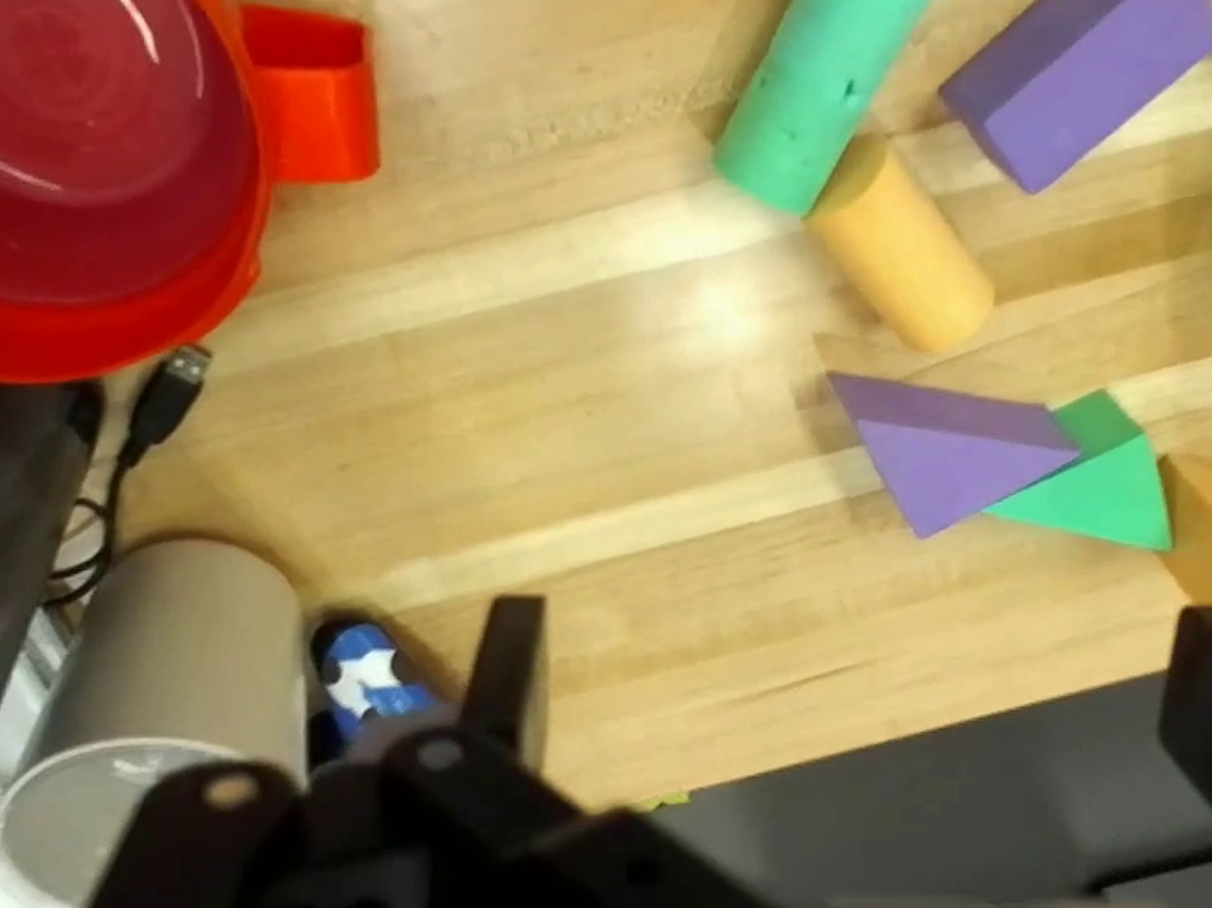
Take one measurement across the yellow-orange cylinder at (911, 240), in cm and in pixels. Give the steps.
Actual span ≈ 3.8 cm
Endpoints: (853, 287), (944, 215)
Span in pixels = √((944 - 853)² + (287 - 215)²) = 116 px
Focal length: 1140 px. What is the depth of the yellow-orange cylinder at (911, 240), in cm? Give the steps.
Distance from the camera = focal length · actual span / span in pixels = 1140 · 3.8 / 116 = 37.3 cm
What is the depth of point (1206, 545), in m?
0.484
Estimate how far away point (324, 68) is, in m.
0.285
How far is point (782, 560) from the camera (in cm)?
51.4
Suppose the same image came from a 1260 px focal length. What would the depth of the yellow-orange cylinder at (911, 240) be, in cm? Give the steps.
Distance from the camera = focal length · actual span / span in pixels = 1260 · 3.8 / 116 = 41.3 cm
